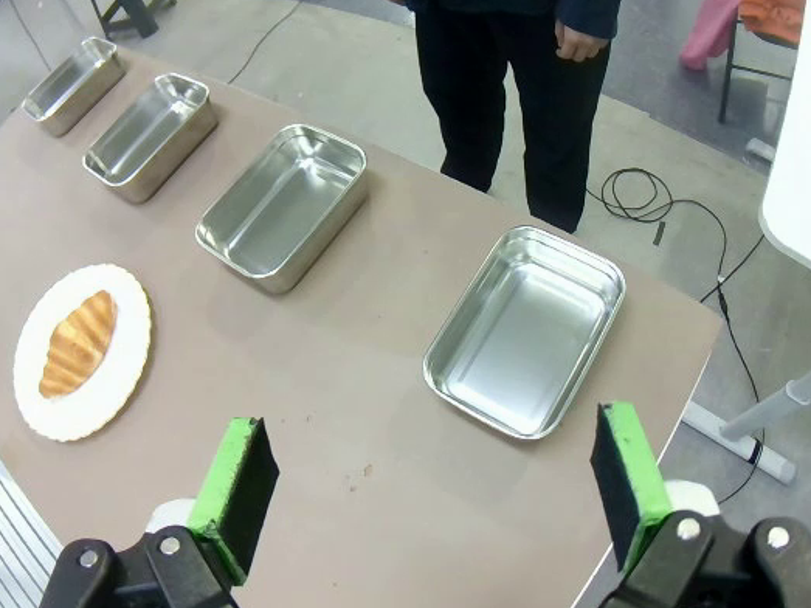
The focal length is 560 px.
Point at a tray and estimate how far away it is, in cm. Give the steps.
Position in the image: (510, 359)
Edges: (462, 298), (590, 364)
Size in pixels = √((590 - 462)² + (364 - 298)²) = 144 px
Physical size ≈ 13.3 cm
Depth = focal length · physical size / size in pixels = 560 · 13.3 / 144 = 51.7 cm
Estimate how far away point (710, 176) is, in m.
1.595
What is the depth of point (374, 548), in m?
0.463
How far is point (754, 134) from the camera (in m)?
1.637
